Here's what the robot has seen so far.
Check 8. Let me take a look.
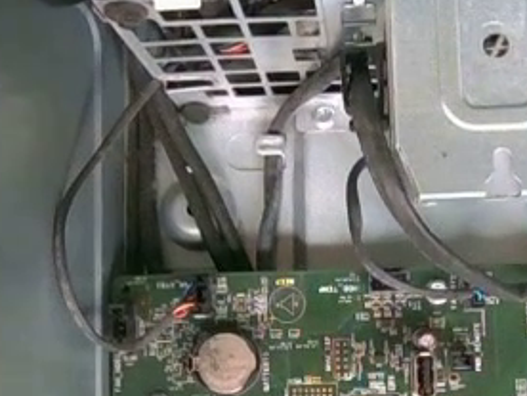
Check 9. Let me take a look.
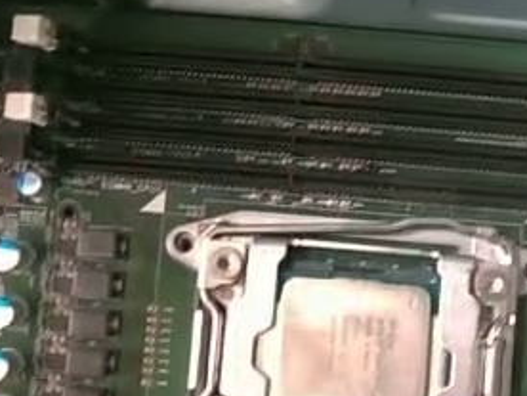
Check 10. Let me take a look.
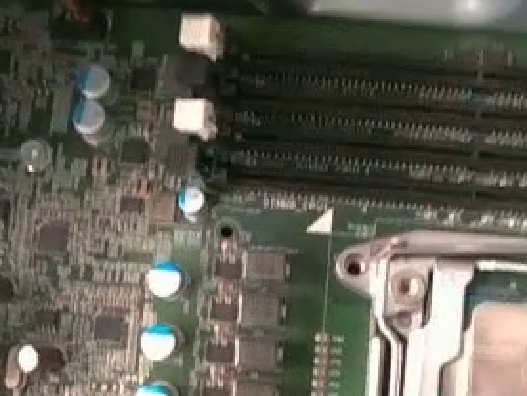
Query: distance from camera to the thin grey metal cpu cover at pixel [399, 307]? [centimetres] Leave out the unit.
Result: 17.6
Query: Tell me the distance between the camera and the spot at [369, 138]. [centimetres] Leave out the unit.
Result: 18.9
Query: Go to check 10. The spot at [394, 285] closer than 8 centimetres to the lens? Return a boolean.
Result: false
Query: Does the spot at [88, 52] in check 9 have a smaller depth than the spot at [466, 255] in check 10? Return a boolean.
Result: false
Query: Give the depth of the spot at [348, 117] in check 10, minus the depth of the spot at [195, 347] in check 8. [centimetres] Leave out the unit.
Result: -5.8
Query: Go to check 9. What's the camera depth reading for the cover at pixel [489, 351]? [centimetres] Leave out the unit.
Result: 18.8
